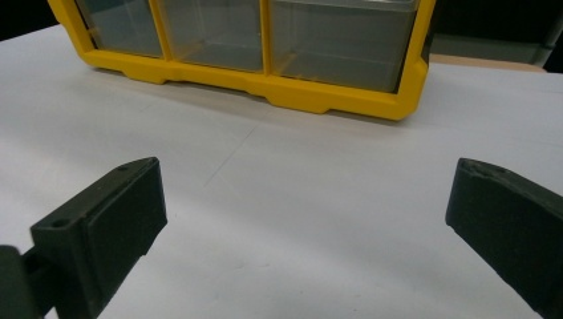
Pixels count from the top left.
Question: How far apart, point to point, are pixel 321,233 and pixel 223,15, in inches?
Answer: Around 8.2 in.

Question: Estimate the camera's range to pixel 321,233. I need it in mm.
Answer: I'd say 170 mm.

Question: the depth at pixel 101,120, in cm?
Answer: The depth is 27.4 cm.

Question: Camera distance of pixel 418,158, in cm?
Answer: Looks like 21.8 cm.

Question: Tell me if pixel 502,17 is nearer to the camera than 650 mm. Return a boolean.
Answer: False

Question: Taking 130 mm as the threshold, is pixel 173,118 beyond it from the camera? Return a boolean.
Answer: True

